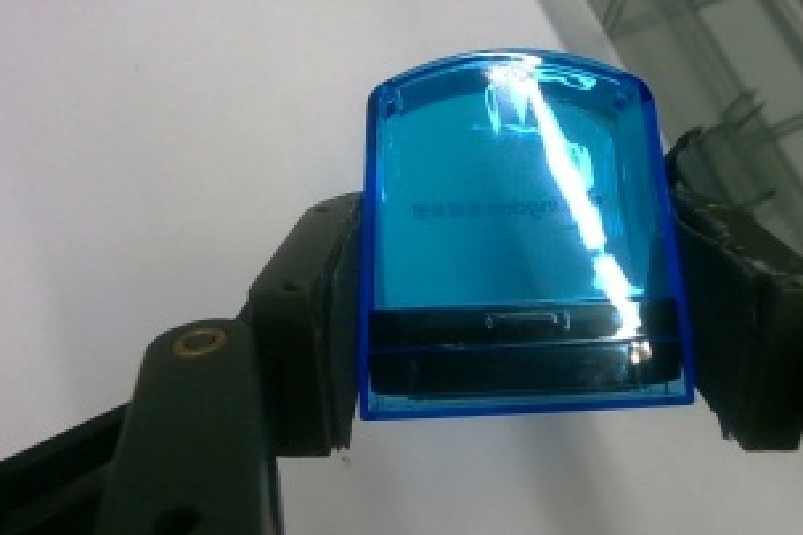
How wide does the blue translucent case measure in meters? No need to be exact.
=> Just about 0.05 m.
